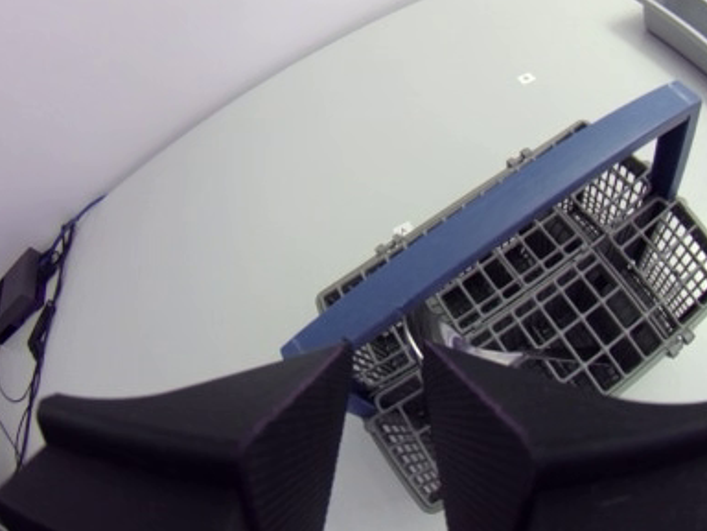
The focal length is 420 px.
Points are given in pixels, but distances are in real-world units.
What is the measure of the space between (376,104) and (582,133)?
393 millimetres

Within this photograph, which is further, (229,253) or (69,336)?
(69,336)

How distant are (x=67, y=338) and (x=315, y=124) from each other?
52.9 centimetres

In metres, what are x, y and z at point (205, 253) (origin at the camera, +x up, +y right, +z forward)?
(0.013, -0.185, 0.498)

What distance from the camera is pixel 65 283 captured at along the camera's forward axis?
0.64 metres

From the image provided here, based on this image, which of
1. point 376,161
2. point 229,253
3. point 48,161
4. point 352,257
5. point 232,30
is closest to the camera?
point 352,257

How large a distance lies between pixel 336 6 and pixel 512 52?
0.28m

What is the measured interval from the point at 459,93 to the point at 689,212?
0.32 meters

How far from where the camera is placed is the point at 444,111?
0.44 m

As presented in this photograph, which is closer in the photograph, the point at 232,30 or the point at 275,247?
the point at 275,247

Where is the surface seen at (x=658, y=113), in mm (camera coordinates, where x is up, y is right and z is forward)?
(58, 117, 122)

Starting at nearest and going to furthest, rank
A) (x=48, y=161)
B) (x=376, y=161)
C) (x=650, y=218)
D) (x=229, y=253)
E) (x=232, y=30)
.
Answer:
(x=650, y=218) < (x=376, y=161) < (x=229, y=253) < (x=232, y=30) < (x=48, y=161)

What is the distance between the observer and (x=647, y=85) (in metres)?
0.35

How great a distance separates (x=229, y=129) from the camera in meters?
0.59

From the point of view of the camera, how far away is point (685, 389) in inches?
9.39

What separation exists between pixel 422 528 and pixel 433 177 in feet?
1.07

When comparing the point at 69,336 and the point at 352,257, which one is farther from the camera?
the point at 69,336

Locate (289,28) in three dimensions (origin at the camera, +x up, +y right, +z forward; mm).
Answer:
(359, -103, 561)

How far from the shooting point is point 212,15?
1.649ft

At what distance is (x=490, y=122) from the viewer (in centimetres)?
41.0

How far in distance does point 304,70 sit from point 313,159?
0.627 feet

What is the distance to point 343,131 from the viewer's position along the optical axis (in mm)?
489

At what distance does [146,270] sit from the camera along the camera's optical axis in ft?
1.77
